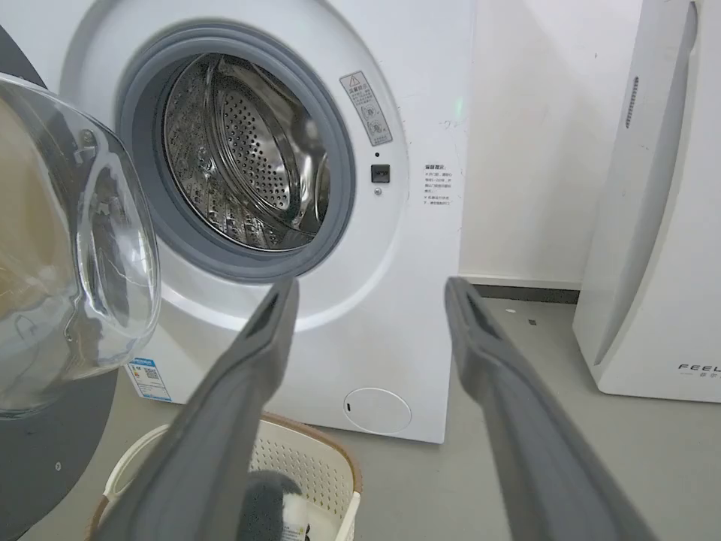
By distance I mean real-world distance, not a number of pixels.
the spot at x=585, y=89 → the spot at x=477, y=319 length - 890 millimeters
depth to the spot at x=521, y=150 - 842 millimeters
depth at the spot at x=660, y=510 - 524 millimeters
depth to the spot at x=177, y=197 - 595 millimeters
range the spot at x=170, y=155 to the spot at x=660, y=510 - 926 millimeters
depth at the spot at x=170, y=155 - 585 millimeters
